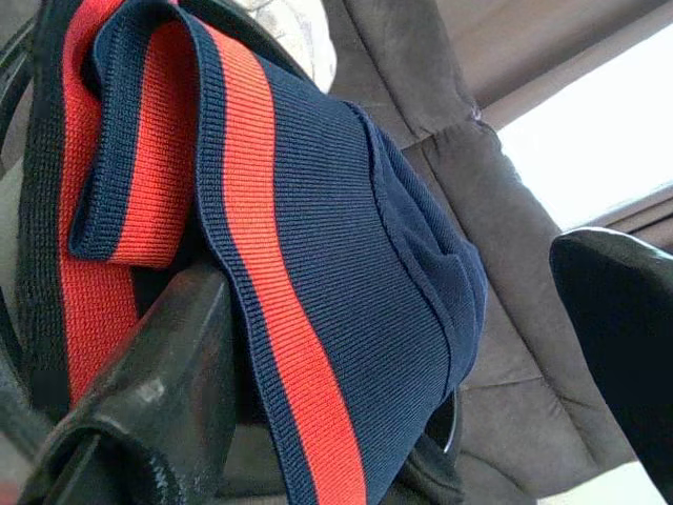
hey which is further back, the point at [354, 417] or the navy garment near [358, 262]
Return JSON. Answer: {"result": "navy garment near [358, 262]"}
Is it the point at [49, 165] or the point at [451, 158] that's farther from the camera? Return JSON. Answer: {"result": "point at [451, 158]"}
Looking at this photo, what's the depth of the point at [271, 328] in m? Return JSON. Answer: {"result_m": 0.080}
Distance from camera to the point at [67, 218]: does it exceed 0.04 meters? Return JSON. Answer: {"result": true}
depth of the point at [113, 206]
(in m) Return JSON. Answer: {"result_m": 0.076}
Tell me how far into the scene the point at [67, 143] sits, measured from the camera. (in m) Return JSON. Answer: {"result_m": 0.077}
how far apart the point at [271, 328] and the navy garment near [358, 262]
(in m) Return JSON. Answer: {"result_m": 0.037}
